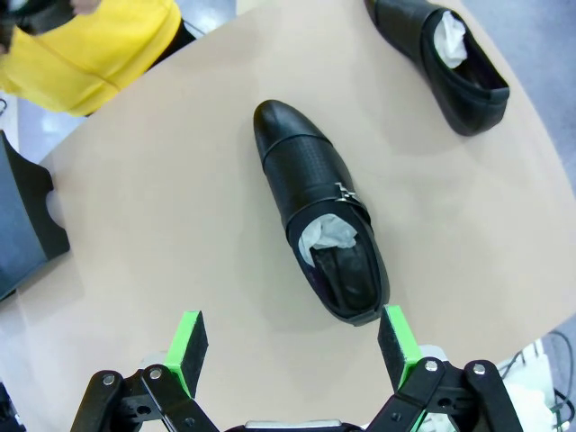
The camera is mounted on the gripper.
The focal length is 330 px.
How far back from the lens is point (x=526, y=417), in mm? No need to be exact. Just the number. 362
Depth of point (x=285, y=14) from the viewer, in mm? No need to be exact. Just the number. 406
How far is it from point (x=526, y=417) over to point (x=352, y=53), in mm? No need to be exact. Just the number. 625
